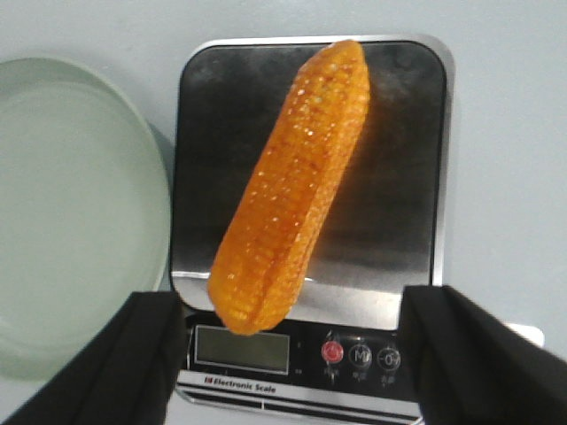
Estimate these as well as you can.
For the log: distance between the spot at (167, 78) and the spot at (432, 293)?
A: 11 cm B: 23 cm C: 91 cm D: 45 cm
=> B
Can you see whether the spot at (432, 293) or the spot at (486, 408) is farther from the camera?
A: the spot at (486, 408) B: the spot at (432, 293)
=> B
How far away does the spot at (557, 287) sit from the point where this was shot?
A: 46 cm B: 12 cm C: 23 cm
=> C
